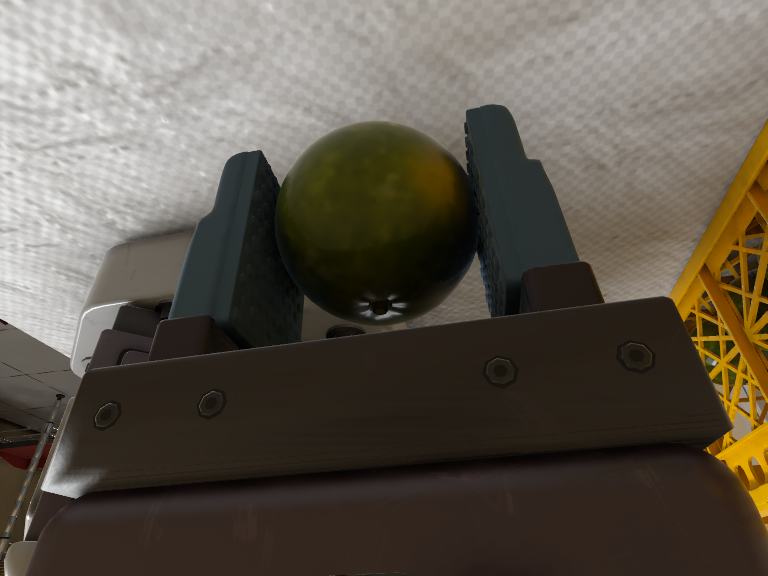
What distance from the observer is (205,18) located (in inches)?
6.86

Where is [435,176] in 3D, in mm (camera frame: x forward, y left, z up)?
(98, -11, 24)

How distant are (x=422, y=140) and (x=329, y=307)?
4.5cm

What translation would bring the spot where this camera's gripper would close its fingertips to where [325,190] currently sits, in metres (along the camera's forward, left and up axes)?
(-0.033, 0.010, -0.009)

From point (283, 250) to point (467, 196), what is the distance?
45 mm

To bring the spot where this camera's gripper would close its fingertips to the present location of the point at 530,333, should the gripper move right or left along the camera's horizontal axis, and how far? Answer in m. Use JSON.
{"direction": "right", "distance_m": 0.023}

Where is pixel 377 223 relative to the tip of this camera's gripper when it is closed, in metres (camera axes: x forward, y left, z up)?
(-0.035, -0.001, -0.016)

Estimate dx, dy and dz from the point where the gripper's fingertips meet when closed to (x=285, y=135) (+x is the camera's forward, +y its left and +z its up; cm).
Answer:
(9.1, 4.5, 4.5)

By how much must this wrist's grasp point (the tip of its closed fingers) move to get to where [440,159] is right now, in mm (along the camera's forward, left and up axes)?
(-27, -15, -1)

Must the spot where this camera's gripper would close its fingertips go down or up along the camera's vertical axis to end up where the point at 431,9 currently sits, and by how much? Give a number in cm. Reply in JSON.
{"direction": "up", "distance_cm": 7.8}

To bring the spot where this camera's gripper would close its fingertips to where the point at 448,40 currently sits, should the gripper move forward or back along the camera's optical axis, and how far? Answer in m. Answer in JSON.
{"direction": "forward", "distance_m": 0.057}

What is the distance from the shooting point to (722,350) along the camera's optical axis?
0.305m

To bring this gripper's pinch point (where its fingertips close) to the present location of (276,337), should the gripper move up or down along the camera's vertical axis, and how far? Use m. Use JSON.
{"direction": "down", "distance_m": 0.041}

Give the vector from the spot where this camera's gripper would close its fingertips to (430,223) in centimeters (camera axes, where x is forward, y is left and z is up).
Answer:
(-3.2, -1.2, -1.5)

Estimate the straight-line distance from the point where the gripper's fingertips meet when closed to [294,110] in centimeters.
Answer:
10.3

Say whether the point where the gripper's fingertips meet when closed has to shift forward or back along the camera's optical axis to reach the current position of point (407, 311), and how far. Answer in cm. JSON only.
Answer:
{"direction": "back", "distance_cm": 1.9}

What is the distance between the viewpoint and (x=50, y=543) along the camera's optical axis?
6.1 cm

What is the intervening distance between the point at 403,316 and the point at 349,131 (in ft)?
0.148

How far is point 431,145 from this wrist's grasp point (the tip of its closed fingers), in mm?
29

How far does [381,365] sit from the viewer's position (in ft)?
0.220
